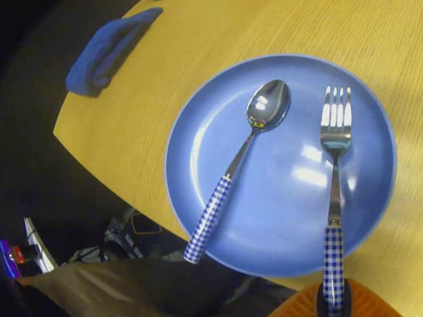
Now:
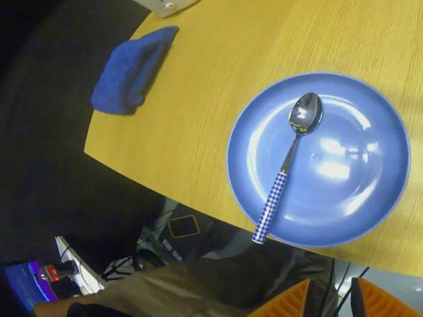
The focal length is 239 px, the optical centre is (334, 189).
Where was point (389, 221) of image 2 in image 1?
[362, 251]
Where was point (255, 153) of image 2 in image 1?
[198, 150]
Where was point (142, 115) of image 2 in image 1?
[105, 98]
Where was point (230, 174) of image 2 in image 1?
[168, 173]
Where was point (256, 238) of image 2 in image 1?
[187, 256]
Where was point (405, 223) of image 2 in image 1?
[381, 253]
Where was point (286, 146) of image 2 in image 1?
[238, 144]
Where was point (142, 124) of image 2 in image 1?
[102, 108]
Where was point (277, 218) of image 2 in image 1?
[217, 235]
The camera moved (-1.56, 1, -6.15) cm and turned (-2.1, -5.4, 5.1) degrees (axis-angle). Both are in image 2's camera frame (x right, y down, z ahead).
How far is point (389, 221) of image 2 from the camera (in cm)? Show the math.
Same point in image 1: (362, 251)
Lens distortion: too large to triangulate
Depth ≈ 26.6 cm
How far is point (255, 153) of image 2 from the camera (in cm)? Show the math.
Same point in image 1: (198, 150)
Lens distortion: too large to triangulate
Depth ≈ 27.2 cm
